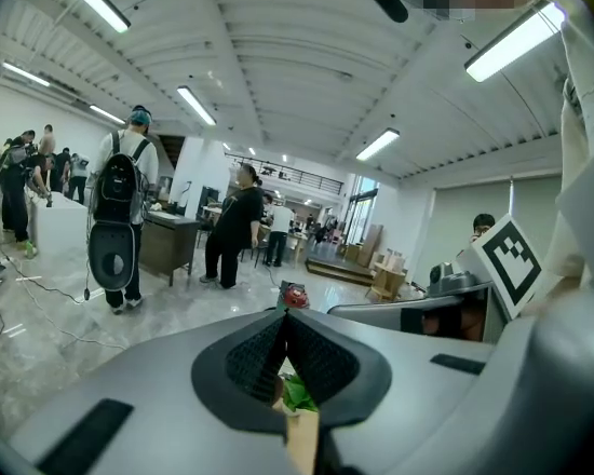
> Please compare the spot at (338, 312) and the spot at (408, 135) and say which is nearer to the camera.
the spot at (338, 312)
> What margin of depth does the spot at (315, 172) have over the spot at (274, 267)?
5.7 feet
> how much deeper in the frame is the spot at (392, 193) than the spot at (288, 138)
2.8 feet
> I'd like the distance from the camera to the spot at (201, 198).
13.9 feet
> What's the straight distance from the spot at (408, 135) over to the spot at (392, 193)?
7.9 feet
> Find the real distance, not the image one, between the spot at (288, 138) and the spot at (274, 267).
9.9 feet
